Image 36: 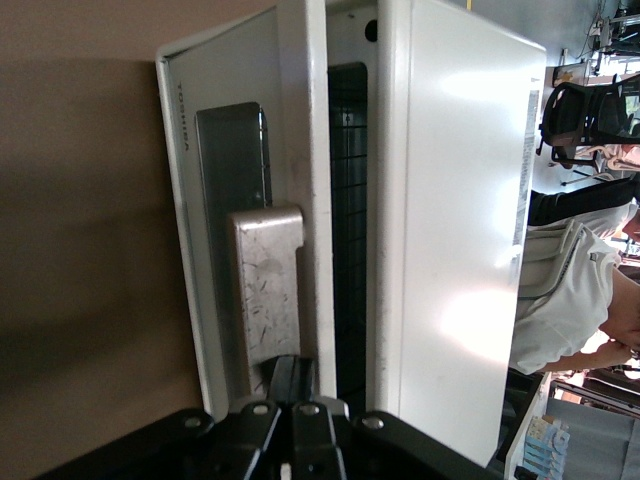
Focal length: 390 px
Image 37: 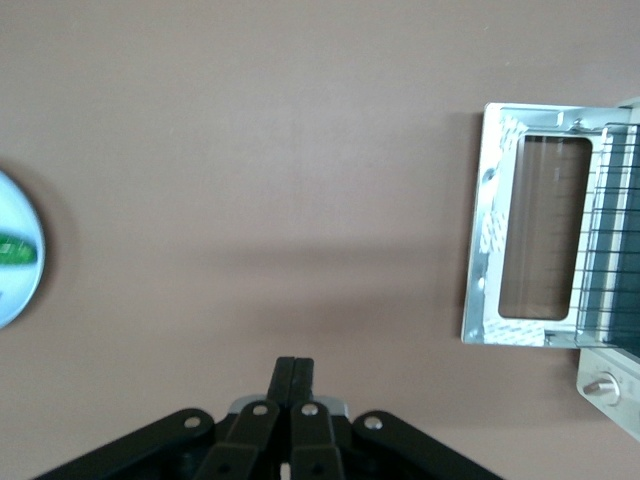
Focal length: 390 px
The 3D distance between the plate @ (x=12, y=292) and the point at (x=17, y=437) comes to 207 mm.
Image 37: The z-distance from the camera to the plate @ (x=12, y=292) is 486 mm.
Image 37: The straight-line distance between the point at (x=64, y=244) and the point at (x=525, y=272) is 599 mm.
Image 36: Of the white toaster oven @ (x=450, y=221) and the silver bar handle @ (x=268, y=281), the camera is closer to the silver bar handle.
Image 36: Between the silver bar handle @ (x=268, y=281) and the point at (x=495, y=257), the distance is 180 mm.
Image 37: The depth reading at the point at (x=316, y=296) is 504 mm.
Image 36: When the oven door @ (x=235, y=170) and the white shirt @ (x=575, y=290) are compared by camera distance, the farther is the white shirt.
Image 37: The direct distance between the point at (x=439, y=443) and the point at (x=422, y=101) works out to 449 mm.
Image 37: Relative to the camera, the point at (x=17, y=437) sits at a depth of 522 mm.
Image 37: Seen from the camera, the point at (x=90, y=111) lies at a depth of 466 mm.
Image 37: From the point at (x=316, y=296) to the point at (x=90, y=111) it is 361 mm.
